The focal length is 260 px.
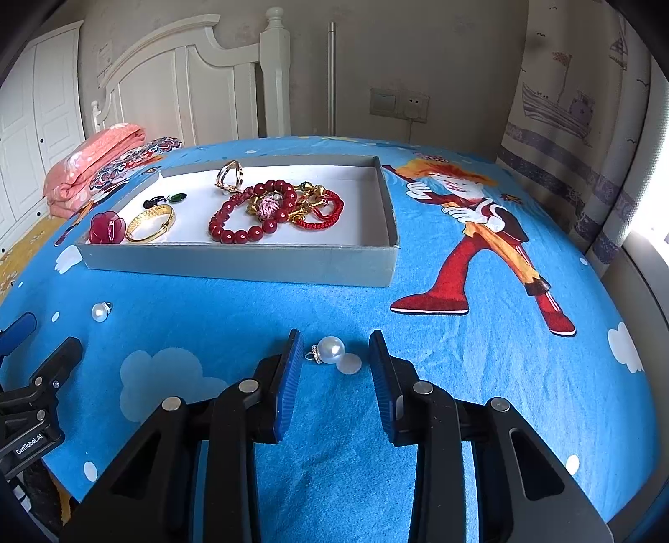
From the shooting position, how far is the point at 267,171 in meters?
0.276

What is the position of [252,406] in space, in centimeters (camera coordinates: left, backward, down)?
(2.5, -6.8, 3.9)

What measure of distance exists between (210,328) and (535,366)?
199mm

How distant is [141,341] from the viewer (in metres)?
0.127

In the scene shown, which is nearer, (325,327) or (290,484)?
(290,484)

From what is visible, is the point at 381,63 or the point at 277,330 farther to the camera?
the point at 381,63

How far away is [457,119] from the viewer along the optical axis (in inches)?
23.64

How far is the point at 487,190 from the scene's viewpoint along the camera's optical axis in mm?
303

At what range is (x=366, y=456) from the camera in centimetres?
9.1

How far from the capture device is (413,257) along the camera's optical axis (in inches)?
7.40

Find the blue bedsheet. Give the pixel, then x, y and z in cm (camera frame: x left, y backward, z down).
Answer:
(355, 445), at (-0.8, -9.4, 7.4)

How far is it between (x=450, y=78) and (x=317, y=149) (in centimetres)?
52.1

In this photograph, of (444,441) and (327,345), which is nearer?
(444,441)

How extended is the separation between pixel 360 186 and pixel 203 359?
0.223 meters

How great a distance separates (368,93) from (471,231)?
0.657 metres

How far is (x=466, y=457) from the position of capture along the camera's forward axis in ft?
0.279

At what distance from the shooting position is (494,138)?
59.1 centimetres

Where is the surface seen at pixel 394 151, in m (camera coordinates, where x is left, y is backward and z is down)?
(-0.098, -0.397, -0.213)
